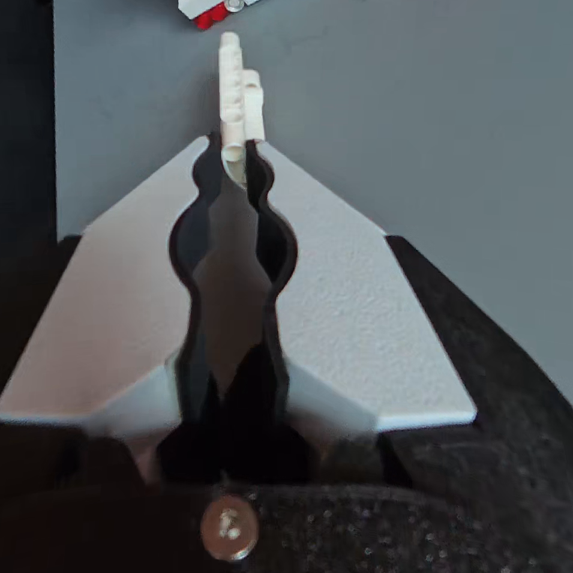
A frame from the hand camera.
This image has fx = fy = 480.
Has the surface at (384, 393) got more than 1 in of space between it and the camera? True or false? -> True
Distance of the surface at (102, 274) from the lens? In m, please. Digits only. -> 0.084
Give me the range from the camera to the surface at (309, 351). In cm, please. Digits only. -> 7.6
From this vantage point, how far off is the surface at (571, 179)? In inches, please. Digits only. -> 4.9
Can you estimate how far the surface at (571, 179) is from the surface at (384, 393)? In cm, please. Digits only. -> 8.7
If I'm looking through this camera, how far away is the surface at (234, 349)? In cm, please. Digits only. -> 16.8
